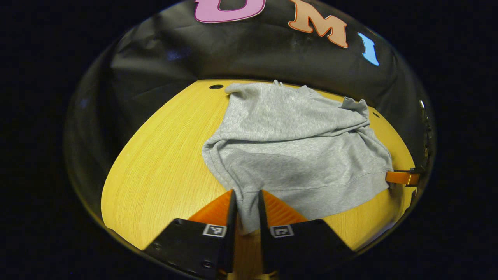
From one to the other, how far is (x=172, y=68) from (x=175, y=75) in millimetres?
45

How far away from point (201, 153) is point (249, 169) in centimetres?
8.6

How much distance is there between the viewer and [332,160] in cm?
17.5

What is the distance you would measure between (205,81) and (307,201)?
22.91 inches

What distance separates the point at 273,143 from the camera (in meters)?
0.203

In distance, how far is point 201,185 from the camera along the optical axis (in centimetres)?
15.2

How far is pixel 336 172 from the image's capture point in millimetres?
156

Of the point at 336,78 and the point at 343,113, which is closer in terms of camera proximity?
the point at 343,113

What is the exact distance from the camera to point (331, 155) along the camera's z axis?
0.182m

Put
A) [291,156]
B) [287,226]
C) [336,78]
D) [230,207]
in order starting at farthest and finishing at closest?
[336,78], [291,156], [230,207], [287,226]

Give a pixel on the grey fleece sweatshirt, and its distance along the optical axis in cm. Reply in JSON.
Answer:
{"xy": [296, 143], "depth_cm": 20.4}

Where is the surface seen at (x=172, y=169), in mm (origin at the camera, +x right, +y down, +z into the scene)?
(-120, 49, 166)

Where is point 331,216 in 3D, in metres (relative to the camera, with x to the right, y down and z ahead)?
(0.118, 0.122, 0.116)

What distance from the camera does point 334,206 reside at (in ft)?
0.393

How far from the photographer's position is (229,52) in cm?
37.1

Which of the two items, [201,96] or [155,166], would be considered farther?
[201,96]

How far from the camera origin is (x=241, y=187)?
14.4cm

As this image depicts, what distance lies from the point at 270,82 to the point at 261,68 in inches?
3.41
